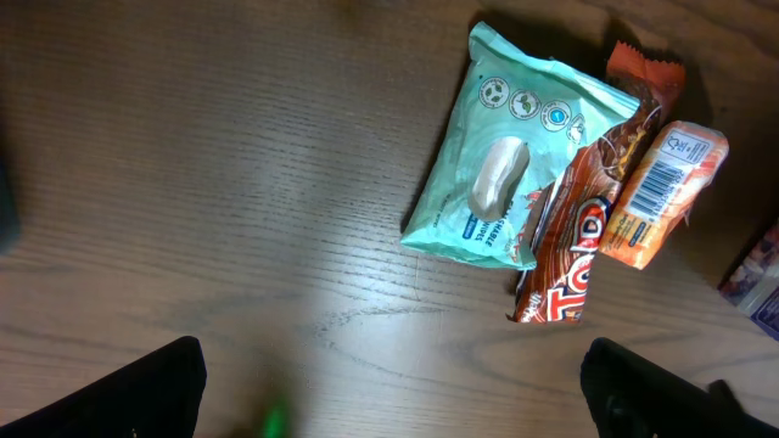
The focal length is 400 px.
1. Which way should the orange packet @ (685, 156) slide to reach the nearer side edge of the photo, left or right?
right
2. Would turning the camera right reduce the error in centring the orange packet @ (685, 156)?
yes
